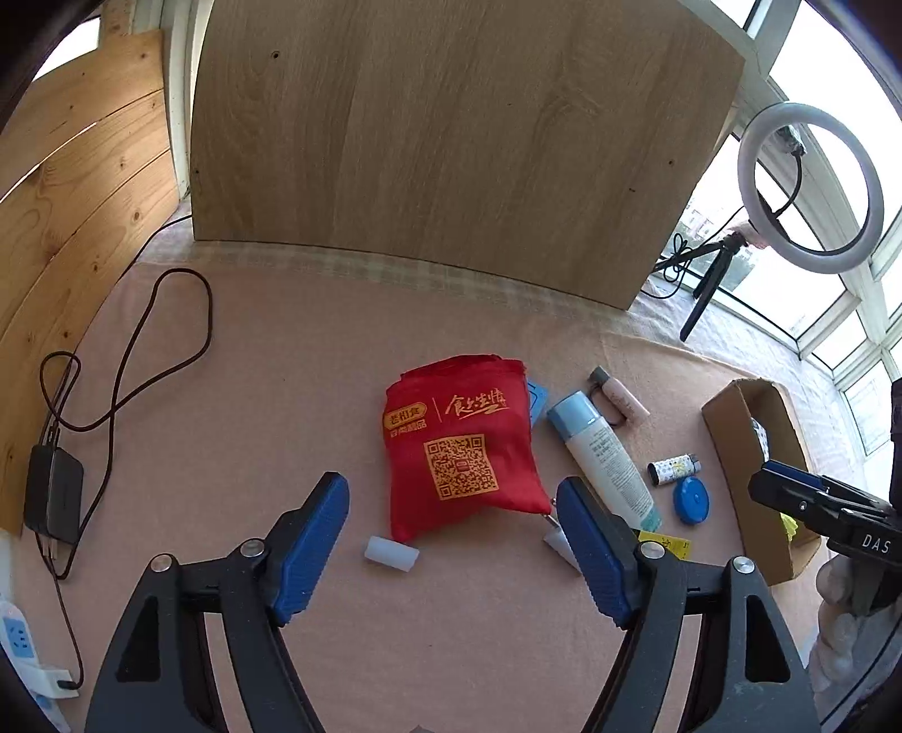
To grasp the red cloth bag, the gripper must open about 90mm.
Ranking the blue disc and the cardboard box by depth, the farther comes out as the cardboard box.
The scene depth at the red cloth bag is 204mm.
